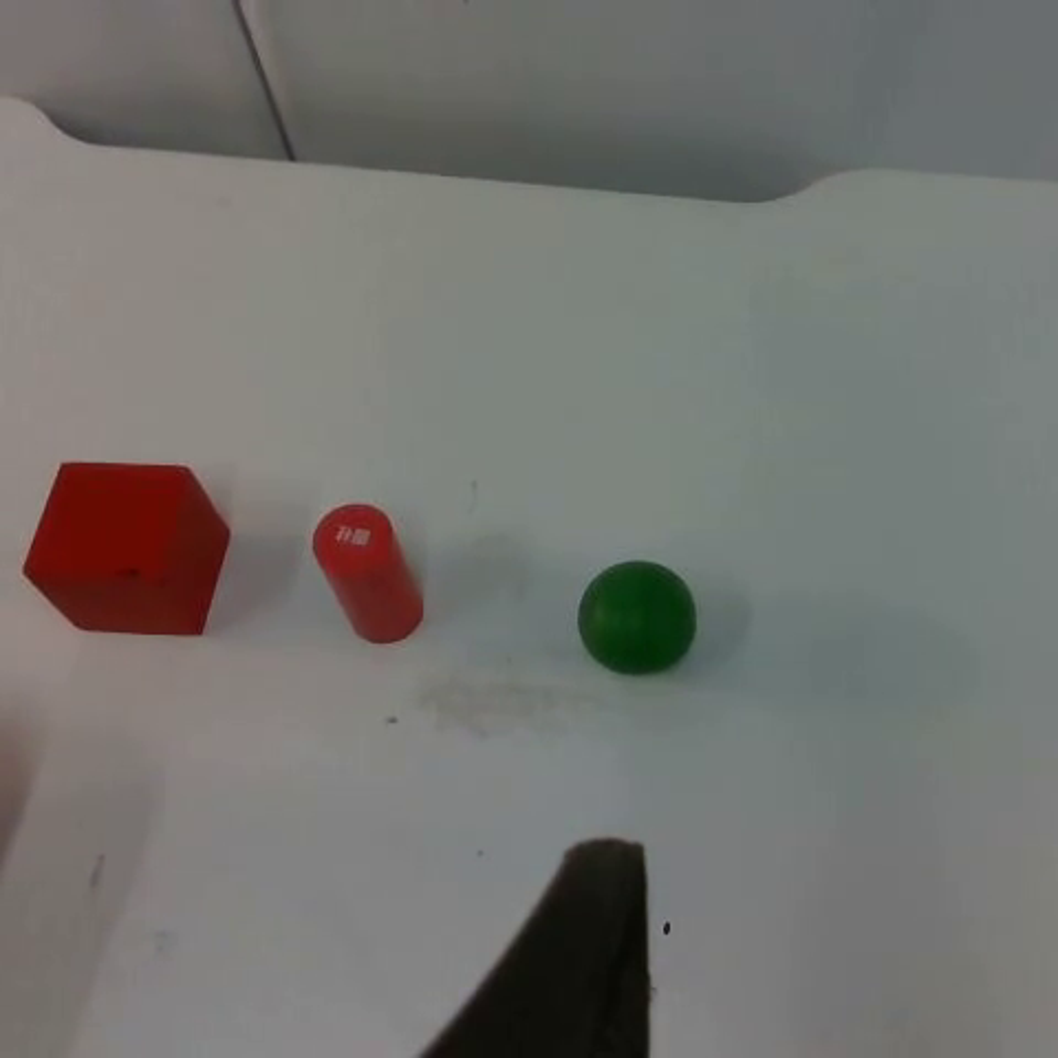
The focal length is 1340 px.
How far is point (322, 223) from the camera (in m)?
0.645
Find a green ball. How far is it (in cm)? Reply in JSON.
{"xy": [640, 607], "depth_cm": 49.3}
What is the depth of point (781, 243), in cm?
63.7
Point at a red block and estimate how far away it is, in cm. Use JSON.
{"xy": [128, 538], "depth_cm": 49.5}
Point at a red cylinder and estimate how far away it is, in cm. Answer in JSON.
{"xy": [355, 538], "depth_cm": 48.2}
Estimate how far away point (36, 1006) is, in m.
0.460
